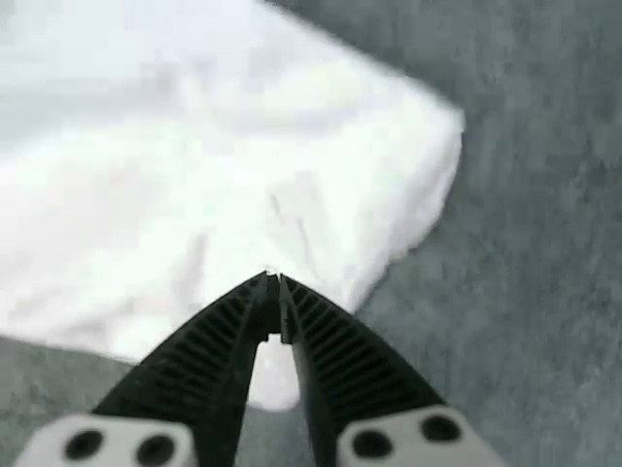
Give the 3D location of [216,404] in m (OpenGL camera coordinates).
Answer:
(-0.017, -0.033, -0.084)

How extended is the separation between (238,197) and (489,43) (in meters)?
0.115

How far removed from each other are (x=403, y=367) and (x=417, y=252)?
0.111 m

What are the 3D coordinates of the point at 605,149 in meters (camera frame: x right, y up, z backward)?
(0.129, 0.034, -0.189)

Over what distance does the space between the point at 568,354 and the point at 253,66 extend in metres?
0.204

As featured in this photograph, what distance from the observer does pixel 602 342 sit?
22.1cm

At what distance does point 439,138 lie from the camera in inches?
6.84

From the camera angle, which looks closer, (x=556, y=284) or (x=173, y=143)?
(x=173, y=143)

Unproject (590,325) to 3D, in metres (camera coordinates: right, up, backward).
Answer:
(0.140, -0.048, -0.218)

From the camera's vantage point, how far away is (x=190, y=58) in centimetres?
16.5

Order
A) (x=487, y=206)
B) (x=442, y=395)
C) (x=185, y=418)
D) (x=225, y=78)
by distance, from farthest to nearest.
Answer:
(x=442, y=395) > (x=487, y=206) > (x=225, y=78) > (x=185, y=418)

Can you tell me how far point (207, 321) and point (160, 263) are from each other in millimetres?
88

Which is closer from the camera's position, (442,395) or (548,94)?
(548,94)

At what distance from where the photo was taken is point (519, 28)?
0.171 metres

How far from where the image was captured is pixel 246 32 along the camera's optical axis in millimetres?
164

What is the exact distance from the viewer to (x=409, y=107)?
172 mm

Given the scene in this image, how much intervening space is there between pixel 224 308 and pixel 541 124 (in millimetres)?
152

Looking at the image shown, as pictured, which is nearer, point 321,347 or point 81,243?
point 321,347

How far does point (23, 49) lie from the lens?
16.3cm

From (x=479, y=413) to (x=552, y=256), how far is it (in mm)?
90

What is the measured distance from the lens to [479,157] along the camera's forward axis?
0.187 m

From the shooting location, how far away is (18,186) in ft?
0.575

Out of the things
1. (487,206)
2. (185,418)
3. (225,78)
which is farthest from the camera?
(487,206)
